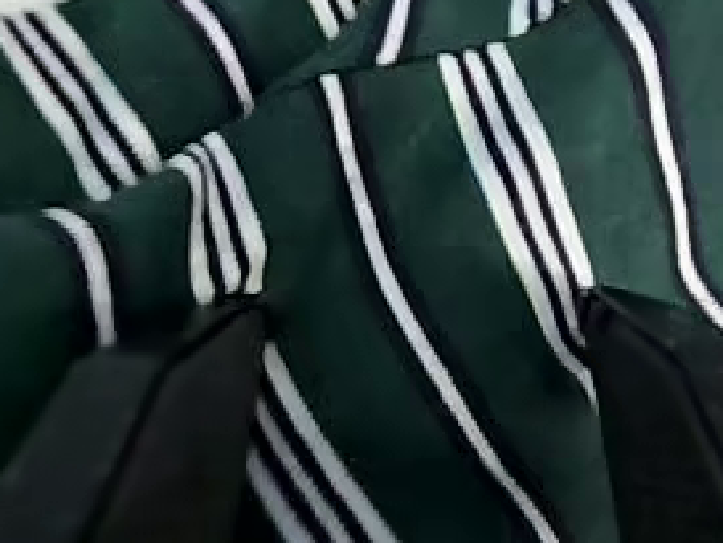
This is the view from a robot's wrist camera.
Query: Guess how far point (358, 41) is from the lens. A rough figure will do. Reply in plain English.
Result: The camera sees point (358, 41) at a depth of 5 inches.
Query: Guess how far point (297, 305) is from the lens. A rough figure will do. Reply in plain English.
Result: The camera sees point (297, 305) at a depth of 4 inches.
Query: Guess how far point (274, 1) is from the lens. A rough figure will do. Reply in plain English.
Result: The camera sees point (274, 1) at a depth of 5 inches.
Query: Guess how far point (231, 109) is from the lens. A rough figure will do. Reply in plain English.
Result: The camera sees point (231, 109) at a depth of 5 inches.
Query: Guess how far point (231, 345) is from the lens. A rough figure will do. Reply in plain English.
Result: The camera sees point (231, 345) at a depth of 4 inches.
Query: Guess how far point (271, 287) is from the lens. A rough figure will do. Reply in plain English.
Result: The camera sees point (271, 287) at a depth of 4 inches.
